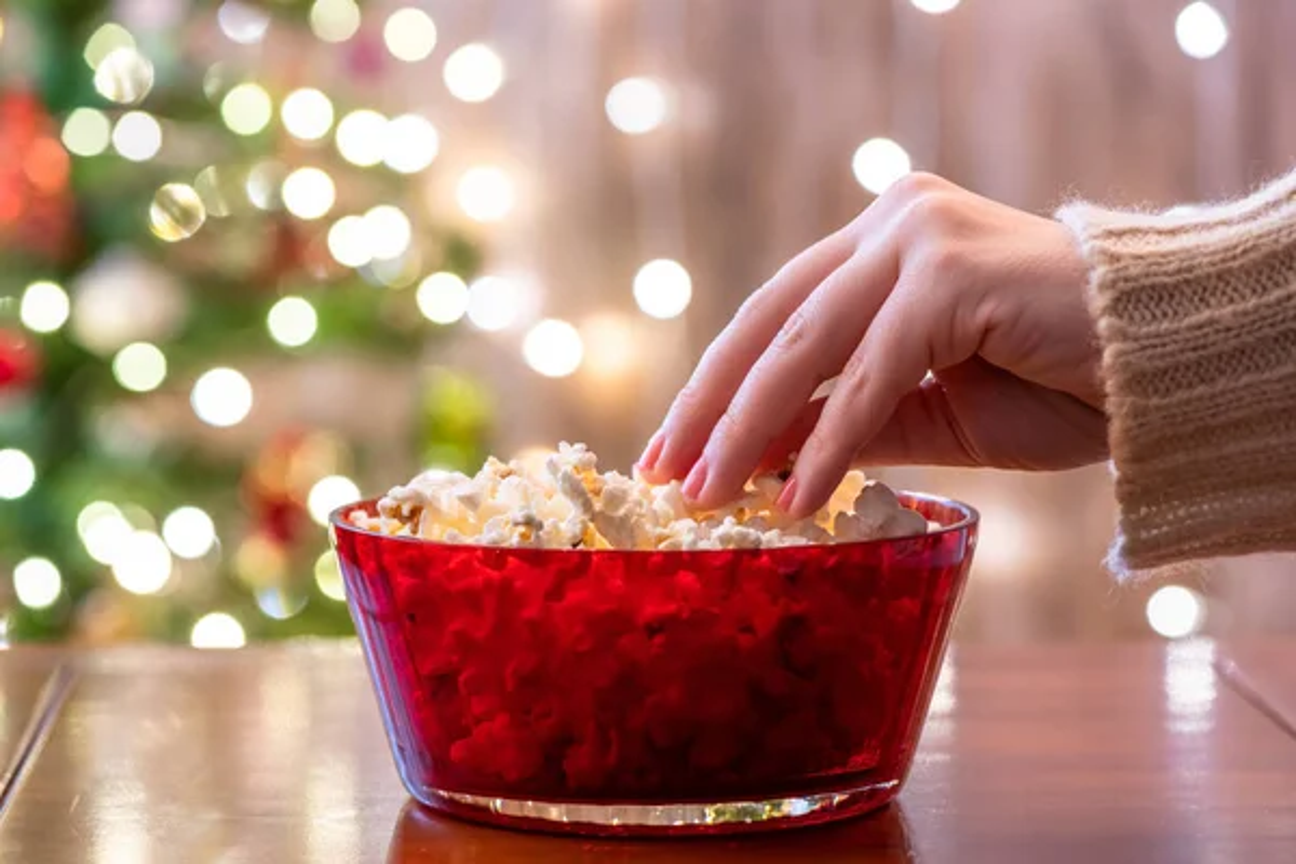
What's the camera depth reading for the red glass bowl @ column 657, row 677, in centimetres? 83.6
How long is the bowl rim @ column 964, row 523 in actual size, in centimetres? 20.0
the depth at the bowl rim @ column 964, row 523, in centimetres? 88.6
